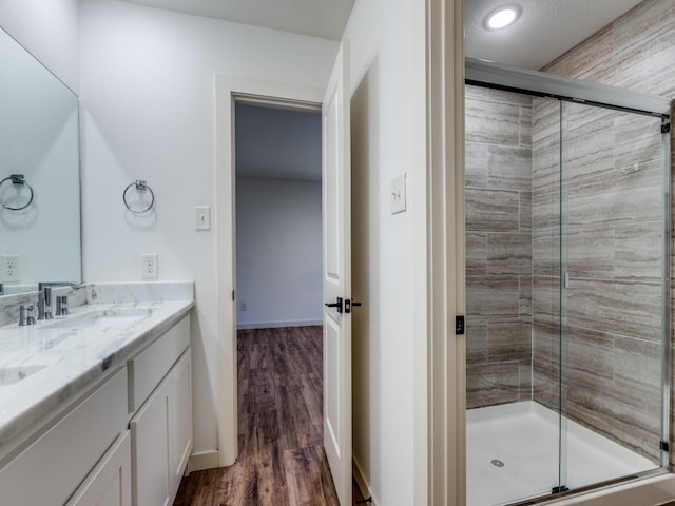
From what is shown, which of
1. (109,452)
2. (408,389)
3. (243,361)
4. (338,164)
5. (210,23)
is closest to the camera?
(109,452)

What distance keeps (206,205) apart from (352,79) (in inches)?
40.5

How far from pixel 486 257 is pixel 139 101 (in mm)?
2244

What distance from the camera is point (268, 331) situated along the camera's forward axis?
4.72 meters

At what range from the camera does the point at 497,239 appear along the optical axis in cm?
210

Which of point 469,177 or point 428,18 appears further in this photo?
point 469,177

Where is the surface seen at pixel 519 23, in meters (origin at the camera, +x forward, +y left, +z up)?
(1.67, -0.99, 1.25)

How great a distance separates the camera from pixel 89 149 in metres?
1.55

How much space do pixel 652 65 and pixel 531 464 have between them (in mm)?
2206

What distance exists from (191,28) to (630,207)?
2.58m

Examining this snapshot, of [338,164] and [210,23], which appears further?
[210,23]

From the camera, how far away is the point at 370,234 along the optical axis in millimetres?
1376

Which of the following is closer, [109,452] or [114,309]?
[109,452]

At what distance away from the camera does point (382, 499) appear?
122 centimetres

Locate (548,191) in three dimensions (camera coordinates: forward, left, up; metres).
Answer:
(2.05, -1.41, 0.41)

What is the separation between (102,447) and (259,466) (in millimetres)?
1119

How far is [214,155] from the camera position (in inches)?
65.5

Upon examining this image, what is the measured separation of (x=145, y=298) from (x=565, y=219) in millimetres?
2500

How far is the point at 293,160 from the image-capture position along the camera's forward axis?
13.4 ft

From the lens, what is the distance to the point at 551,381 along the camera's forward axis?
80.6 inches

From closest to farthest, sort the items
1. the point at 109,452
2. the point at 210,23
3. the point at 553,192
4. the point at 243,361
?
the point at 109,452 < the point at 210,23 < the point at 553,192 < the point at 243,361

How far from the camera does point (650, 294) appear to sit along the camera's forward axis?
1.60 meters

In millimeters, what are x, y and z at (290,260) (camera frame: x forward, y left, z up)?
(5062, 770, -130)
